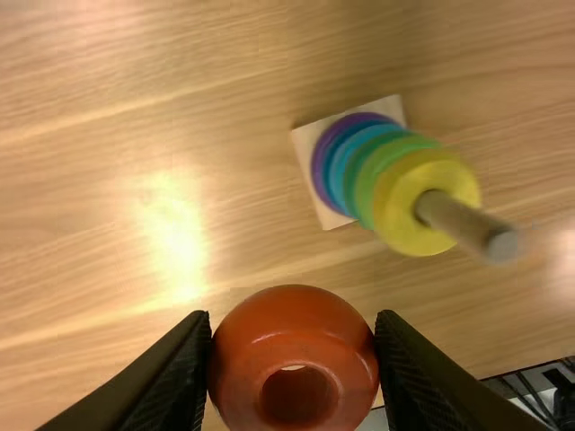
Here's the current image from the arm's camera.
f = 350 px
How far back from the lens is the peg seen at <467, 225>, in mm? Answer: 124mm
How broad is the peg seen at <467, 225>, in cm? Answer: 1.4cm
